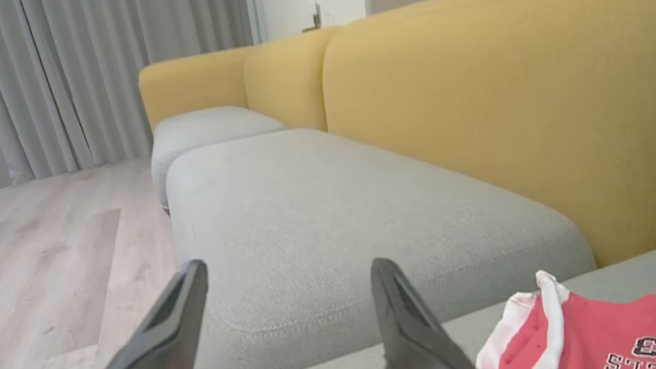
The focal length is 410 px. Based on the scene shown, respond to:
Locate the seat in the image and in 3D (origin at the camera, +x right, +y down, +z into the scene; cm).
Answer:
(340,207), at (2.0, 3.7, 66.8)

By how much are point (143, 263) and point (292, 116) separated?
867mm

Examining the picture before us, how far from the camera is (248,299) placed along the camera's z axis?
48.4cm

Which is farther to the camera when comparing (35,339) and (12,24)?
(12,24)

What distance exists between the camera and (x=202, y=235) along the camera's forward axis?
27.33 inches

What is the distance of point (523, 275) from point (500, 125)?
1.080ft

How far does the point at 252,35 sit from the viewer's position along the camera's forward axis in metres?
3.393

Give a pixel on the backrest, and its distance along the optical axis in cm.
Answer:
[551, 89], 68.4 cm

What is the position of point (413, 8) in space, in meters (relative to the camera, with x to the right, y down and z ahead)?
(0.208, -0.433, 1.108)

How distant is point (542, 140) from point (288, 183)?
442 mm

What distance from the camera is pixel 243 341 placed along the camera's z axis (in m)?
0.441

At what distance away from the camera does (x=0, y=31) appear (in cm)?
273.7

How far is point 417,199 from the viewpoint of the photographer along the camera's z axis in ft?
2.213

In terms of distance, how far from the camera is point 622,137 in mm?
597

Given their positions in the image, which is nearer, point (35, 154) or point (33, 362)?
point (33, 362)

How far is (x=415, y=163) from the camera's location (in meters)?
0.918

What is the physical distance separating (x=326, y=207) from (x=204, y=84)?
2178 millimetres

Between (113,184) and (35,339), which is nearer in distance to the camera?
(35,339)

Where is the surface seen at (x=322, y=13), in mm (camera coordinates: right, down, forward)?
(-30, -821, 2123)
